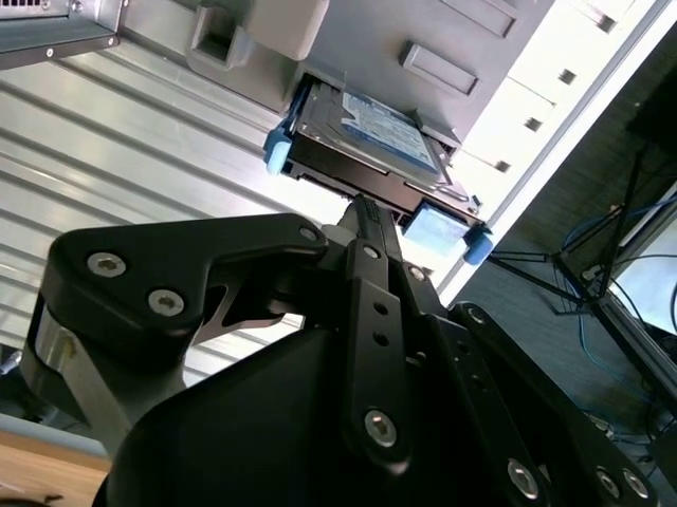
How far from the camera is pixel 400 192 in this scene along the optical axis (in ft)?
0.65

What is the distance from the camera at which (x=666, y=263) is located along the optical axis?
1.20 metres

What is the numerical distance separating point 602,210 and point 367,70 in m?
1.26

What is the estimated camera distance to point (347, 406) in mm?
65

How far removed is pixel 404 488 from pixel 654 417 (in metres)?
2.26

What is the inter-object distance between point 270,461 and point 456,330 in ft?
0.18

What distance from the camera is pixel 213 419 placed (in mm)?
61

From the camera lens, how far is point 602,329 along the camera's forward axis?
154.3 centimetres

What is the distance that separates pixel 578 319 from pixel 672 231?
0.48m

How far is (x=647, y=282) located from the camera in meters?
1.24

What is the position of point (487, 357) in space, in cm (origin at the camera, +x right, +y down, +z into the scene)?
(3.8, 2.7, 10.5)

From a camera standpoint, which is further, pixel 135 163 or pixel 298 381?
pixel 135 163

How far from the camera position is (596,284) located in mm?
1283

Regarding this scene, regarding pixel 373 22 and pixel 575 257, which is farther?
pixel 575 257

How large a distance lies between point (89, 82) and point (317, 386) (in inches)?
13.53

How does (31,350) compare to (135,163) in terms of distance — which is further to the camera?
(135,163)

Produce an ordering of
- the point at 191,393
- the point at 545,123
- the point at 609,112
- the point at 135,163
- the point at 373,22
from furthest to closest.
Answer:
1. the point at 609,112
2. the point at 135,163
3. the point at 545,123
4. the point at 373,22
5. the point at 191,393

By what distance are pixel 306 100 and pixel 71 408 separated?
0.617 ft

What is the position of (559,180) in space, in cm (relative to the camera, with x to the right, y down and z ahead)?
(65.7, -21.1, 123.0)

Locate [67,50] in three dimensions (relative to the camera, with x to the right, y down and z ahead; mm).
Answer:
(-159, -118, 243)

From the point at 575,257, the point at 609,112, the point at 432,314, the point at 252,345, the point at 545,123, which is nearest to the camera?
the point at 432,314

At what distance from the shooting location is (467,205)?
208 millimetres

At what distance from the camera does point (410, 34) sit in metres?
0.29
